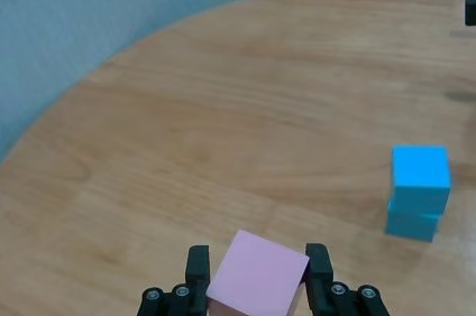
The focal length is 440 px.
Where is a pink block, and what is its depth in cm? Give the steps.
Pixel: (253, 288)
Edge pixels: (216, 272), (294, 305)
Apparent size = √((294 − 216)² + (305 − 272)²) = 85 px
Real size ≈ 3.1 cm
Depth = focal length × real size ÷ apparent size = 440 × 3.1 ÷ 85 = 16.0 cm
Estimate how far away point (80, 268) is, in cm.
32.8
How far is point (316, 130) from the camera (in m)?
0.371
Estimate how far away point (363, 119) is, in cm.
36.8
